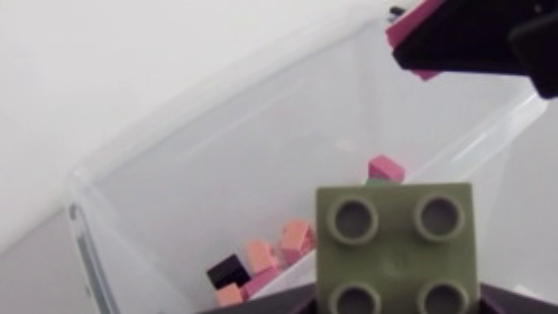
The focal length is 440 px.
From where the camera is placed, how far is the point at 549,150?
401mm

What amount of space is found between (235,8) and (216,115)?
0.999ft

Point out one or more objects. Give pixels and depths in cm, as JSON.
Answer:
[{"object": "green brick", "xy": [398, 262], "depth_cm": 7.5}]

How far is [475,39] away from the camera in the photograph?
15.0 cm

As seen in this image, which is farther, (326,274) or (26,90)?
(26,90)

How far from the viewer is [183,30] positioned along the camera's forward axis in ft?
1.833

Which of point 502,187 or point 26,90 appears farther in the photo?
point 26,90

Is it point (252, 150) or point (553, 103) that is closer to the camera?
point (252, 150)

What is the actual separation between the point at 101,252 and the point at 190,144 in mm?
104

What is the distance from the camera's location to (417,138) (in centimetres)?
37.5

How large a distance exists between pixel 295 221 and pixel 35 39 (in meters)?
0.379

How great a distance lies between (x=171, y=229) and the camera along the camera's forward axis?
34.2 cm

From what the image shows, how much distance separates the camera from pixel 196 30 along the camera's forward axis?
56.9cm

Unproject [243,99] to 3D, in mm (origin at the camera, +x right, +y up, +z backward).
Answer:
(-28, 43, -333)

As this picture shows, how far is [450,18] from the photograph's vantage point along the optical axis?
0.153m

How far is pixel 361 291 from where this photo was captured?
0.247 feet

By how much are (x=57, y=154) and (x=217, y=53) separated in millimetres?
261

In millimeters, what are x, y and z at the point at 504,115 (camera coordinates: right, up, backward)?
(120, 24, -212)
